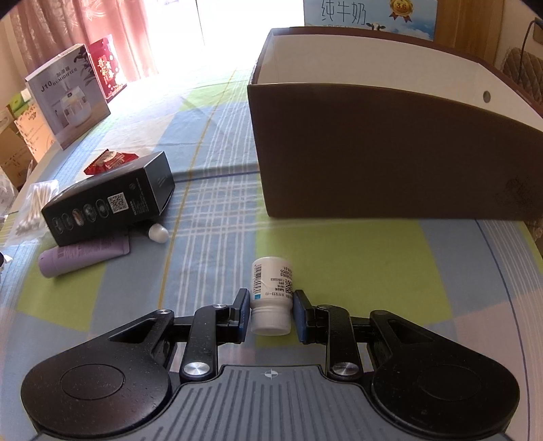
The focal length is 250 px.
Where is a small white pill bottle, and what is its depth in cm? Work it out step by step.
Position in the image: (272, 297)
Endpoints: (270, 336), (272, 256)
Apparent size = √((272 − 270)² + (336 − 256)²) = 80 px
Real size ≈ 4.5 cm
Depth = focal length × real size / apparent size = 250 × 4.5 / 80 = 14.1 cm
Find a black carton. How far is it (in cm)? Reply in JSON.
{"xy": [109, 204], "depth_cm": 18.8}
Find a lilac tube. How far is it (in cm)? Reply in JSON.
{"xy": [83, 254], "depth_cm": 19.9}
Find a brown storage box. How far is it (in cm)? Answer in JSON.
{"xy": [390, 153], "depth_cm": 15.2}
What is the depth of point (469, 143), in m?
0.13
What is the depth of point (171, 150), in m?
0.30
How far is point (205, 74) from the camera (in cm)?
47.9
